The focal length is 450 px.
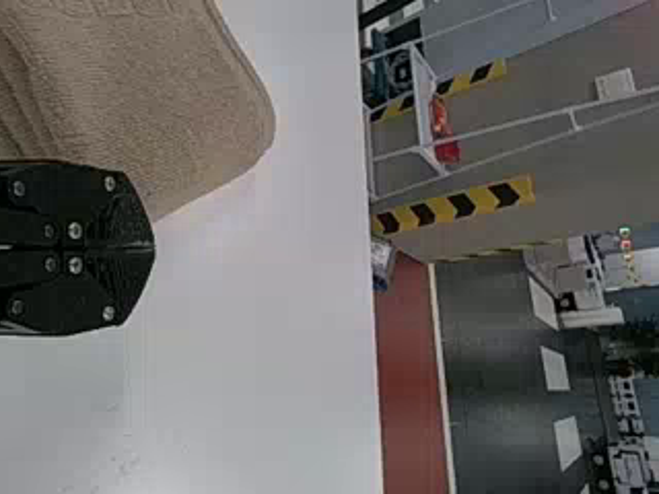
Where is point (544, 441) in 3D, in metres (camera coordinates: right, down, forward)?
(2.369, 2.152, 5.062)

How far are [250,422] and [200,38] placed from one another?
26.7 cm

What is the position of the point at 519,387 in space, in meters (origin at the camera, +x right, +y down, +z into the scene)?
(1.914, 1.425, 4.619)

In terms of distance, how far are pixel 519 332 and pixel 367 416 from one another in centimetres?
518.3

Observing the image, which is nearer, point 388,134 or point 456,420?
point 388,134

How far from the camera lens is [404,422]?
238.6 centimetres

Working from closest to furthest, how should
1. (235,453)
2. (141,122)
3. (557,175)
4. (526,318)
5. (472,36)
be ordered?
(141,122), (235,453), (557,175), (472,36), (526,318)

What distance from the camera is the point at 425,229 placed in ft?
7.600

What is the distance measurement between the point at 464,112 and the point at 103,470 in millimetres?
2263

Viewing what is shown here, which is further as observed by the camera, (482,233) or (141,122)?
(482,233)

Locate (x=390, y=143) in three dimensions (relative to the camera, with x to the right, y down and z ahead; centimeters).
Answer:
(31.8, -55.3, 239.7)

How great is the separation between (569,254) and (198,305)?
7.413 meters

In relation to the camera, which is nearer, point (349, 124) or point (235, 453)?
point (235, 453)

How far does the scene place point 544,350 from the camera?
6095mm

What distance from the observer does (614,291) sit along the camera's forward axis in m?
12.891

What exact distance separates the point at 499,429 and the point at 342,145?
152.88 inches

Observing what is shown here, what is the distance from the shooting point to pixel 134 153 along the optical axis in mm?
231

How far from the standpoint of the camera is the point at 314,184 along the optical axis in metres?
0.449

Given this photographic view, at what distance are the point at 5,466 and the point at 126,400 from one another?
6.2cm

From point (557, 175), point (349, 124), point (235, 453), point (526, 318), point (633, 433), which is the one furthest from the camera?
point (633, 433)

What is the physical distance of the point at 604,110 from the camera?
6.044 ft

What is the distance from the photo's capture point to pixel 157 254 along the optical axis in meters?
0.278

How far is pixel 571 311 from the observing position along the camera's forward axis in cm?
820.8
